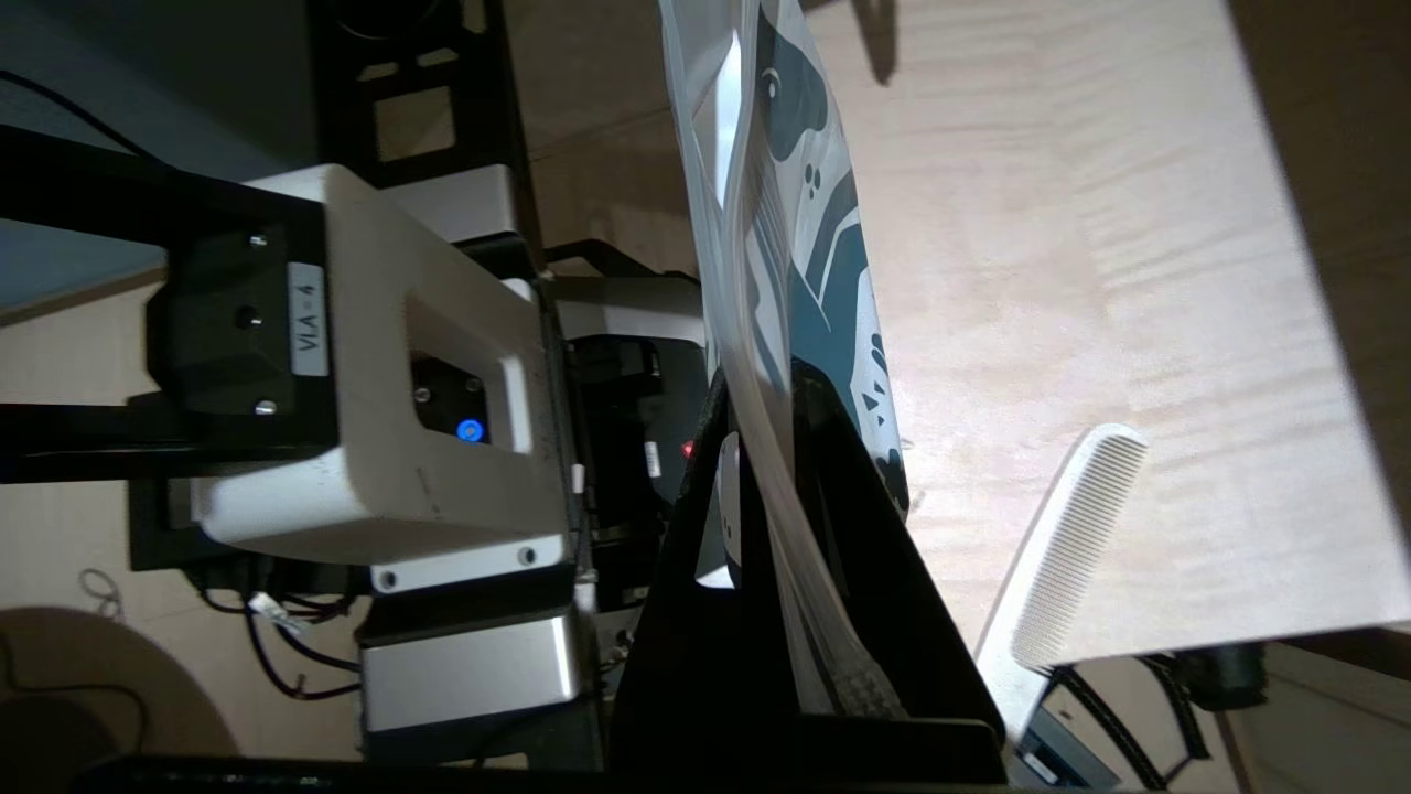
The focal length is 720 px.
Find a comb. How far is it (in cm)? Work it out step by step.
Location: (1070, 530)
Edges: (1014, 561), (1085, 591)
Span in pixels = sqrt((1085 - 1014)^2 + (591 - 561)^2) = 77 px
Physical span: about 2.9 cm
Distance from the camera = focal length * physical span / span in pixels = 720 * 2.9 / 77 = 27.1 cm
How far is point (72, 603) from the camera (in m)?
1.251
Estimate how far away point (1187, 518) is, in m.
0.270
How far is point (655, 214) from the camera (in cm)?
114.1
